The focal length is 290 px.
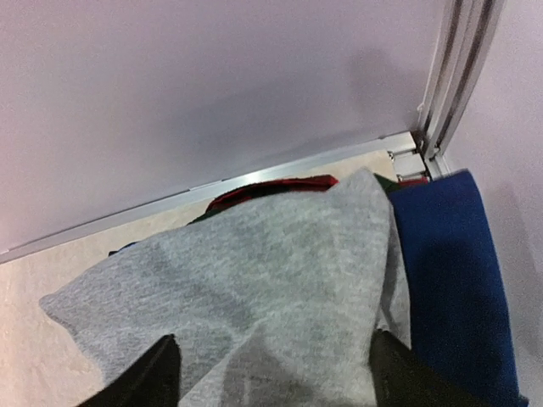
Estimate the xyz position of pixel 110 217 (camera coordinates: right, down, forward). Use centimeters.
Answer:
(-21.9, 2.0, 34.9)

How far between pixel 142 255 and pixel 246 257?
6.0 cm

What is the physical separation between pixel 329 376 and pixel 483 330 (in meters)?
0.085

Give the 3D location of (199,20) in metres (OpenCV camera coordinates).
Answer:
(-0.044, -0.110, 0.147)

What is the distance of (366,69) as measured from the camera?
0.208 m

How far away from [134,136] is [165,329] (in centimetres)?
16.6

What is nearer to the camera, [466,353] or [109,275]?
[466,353]

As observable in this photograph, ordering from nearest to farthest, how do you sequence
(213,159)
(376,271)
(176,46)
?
(376,271) → (176,46) → (213,159)

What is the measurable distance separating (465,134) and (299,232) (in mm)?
219

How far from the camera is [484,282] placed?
12.1 centimetres

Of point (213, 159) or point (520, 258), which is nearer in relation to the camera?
point (520, 258)

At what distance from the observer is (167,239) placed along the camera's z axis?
0.148m

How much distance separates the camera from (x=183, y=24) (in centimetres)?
14.7

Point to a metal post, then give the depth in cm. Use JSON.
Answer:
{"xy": [455, 76], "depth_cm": 19.3}

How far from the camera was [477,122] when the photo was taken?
0.209m

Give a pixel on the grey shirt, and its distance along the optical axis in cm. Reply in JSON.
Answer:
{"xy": [271, 271], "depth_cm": 13.3}

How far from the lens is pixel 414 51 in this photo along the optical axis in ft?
0.625

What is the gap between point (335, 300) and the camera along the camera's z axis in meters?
0.117

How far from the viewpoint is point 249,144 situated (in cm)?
27.8
